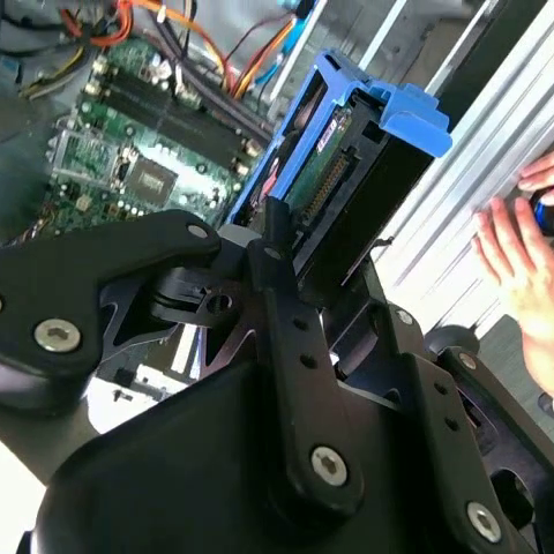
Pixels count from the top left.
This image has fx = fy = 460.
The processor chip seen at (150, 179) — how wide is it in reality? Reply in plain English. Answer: Roughly 4.4 cm.
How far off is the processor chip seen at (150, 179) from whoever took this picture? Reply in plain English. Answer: That's 45.2 cm.
